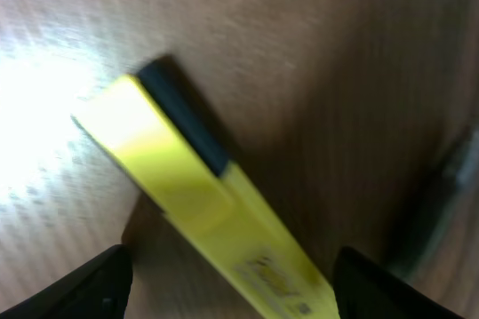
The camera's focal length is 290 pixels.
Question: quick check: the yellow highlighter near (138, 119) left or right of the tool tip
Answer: left

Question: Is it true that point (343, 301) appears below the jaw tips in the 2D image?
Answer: yes

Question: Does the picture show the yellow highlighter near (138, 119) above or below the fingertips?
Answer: above

